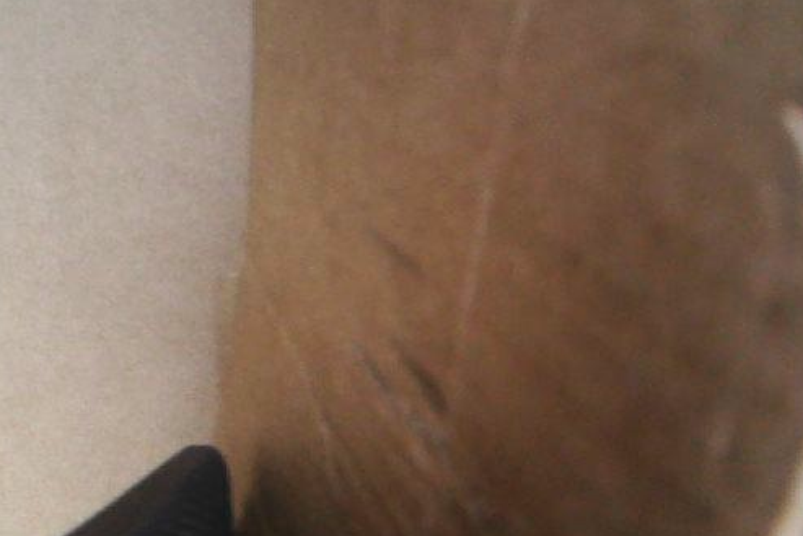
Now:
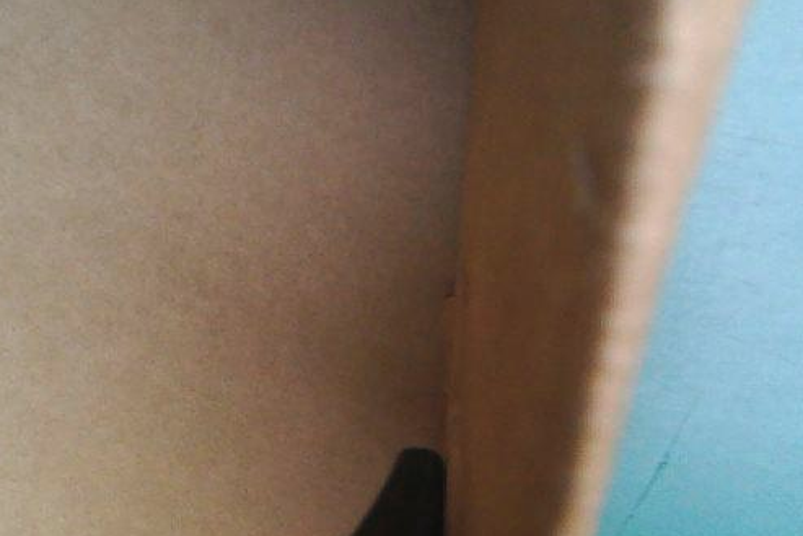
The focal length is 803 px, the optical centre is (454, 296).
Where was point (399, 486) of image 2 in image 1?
on the gripper
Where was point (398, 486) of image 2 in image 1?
on the gripper
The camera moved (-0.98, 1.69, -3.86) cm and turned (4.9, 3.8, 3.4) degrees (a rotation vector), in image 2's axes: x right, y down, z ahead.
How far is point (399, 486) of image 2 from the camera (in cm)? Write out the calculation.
Same point in image 1: it moves with the camera, so can't triangulate
Estimated depth: about 10.4 cm
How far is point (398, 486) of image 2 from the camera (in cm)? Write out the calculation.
Same point in image 1: it moves with the camera, so can't triangulate
Estimated depth: about 10.4 cm
